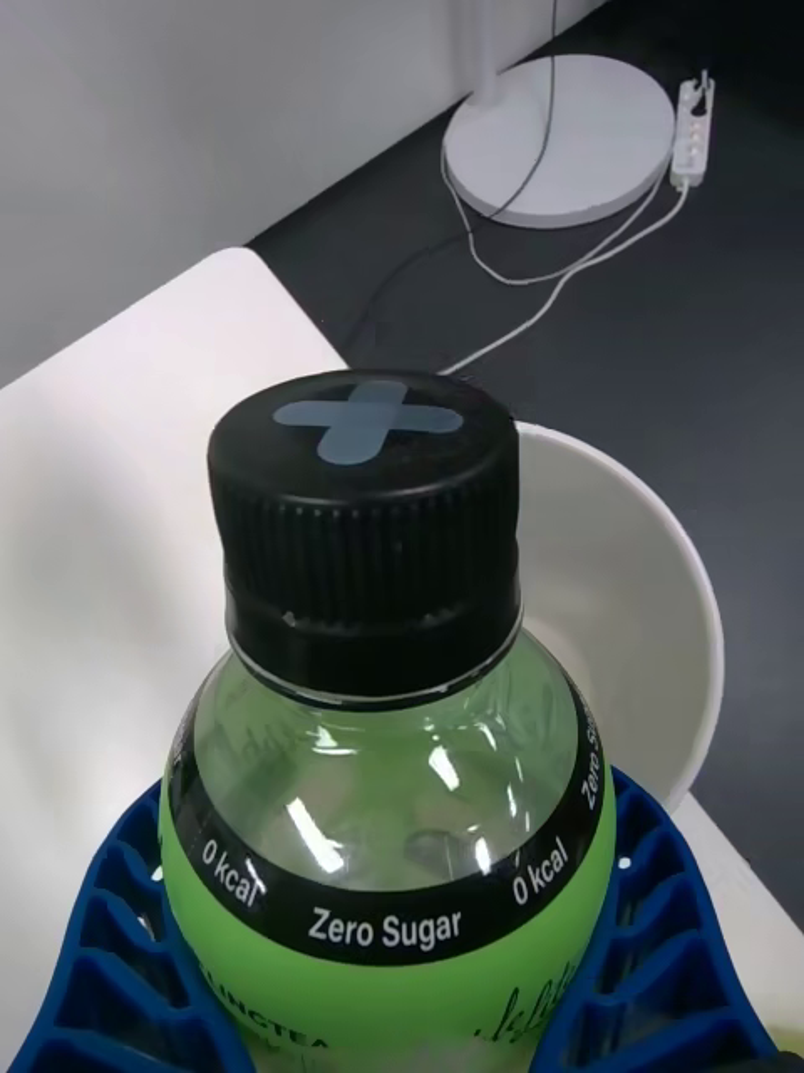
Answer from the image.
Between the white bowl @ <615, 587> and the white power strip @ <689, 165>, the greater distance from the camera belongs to the white power strip.
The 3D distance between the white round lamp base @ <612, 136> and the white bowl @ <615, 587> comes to 1709 millimeters.
